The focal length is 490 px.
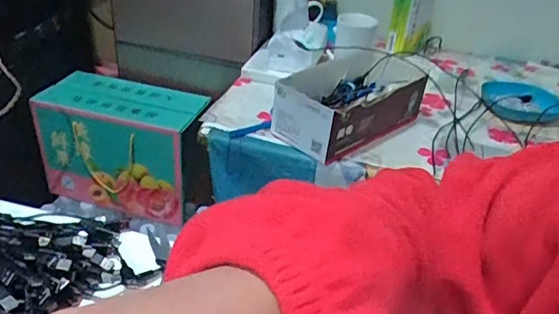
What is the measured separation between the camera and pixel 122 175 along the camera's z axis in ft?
3.31

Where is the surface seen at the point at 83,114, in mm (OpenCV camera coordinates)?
(-373, -81, 940)

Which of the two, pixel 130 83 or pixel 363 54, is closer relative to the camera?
pixel 363 54

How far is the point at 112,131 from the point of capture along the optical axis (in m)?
0.95

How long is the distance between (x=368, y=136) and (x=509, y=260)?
0.52 m

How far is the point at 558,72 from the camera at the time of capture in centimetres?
111.3

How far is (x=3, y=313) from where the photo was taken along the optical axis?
45.0cm

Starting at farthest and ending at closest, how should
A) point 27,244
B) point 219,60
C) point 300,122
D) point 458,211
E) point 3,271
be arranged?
point 219,60 → point 300,122 → point 27,244 → point 3,271 → point 458,211

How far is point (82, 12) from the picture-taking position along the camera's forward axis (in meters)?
1.03

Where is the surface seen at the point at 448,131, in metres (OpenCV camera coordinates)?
(0.293, -0.043, 0.854)

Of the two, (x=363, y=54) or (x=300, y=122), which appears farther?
(x=363, y=54)

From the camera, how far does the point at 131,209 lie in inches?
41.98

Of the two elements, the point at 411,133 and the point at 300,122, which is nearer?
the point at 300,122

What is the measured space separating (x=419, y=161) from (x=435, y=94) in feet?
0.83

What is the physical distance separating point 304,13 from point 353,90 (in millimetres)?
205

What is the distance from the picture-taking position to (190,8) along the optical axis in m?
0.92

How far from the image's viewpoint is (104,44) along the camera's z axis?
1080mm

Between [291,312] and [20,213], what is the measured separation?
0.55 metres

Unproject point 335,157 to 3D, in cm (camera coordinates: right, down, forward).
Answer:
(8.8, 0.1, 77.8)

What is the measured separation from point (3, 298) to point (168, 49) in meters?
0.63

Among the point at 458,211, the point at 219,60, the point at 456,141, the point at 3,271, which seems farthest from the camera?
the point at 219,60

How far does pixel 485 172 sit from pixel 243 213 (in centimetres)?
16.2

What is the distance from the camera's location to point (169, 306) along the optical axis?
18.6cm
